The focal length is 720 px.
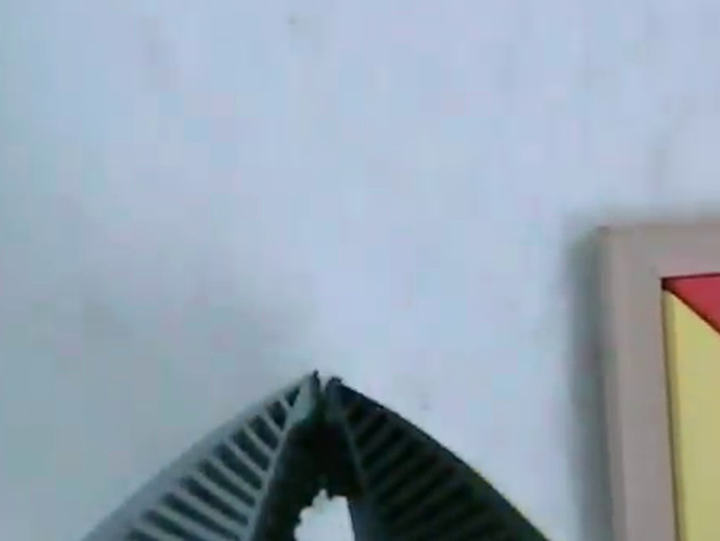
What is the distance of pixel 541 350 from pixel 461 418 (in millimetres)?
20

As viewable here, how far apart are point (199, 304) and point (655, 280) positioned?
8.5 cm

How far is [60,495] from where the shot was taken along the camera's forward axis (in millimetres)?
140

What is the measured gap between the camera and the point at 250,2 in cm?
13.4

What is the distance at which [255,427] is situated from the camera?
4.35 inches

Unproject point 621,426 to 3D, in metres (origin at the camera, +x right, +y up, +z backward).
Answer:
(0.049, -0.029, -0.135)

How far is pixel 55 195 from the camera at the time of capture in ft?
0.451

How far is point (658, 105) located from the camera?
0.132 meters

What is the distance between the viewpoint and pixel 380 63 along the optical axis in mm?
134

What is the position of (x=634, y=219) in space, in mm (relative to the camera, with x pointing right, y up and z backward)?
(50, 9, -133)

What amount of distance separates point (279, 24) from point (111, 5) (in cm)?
3.2

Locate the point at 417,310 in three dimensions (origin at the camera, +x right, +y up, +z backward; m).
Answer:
(0.011, -0.008, -0.136)

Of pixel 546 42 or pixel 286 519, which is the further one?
pixel 546 42

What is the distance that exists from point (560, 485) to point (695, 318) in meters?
0.039

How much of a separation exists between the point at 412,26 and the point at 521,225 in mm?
42

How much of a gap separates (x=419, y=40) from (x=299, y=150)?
1.17 inches

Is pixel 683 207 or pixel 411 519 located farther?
pixel 683 207

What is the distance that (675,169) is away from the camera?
0.435ft

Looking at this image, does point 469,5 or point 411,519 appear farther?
point 469,5

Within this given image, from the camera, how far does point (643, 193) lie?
0.436 ft

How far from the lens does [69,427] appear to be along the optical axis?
14.0 centimetres
